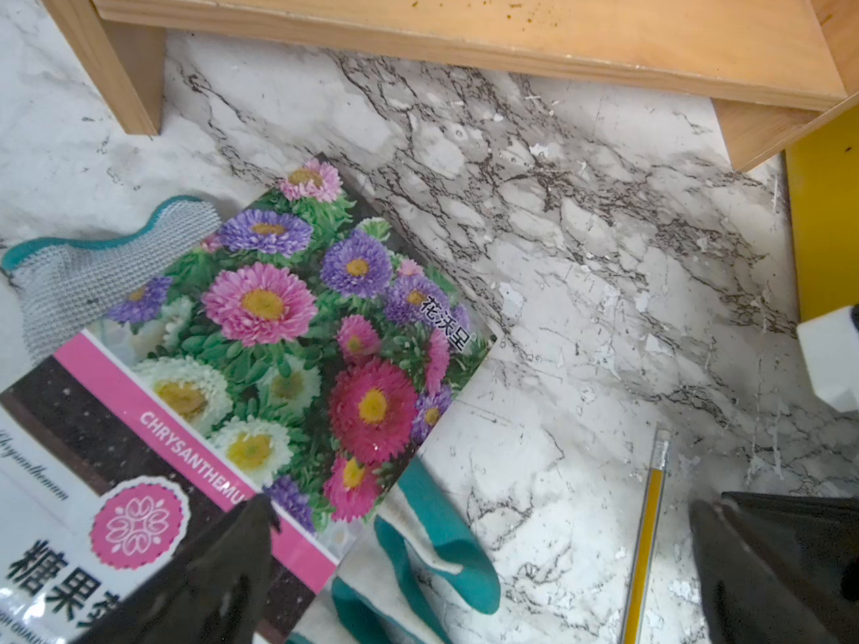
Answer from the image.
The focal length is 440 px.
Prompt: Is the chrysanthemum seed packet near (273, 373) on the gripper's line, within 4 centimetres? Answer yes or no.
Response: no

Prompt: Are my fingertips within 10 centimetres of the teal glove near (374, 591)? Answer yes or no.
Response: yes

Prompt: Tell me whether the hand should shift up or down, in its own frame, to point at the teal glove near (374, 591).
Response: down

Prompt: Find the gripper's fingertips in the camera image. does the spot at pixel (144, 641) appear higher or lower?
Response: lower

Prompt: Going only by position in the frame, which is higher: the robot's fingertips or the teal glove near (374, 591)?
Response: the robot's fingertips

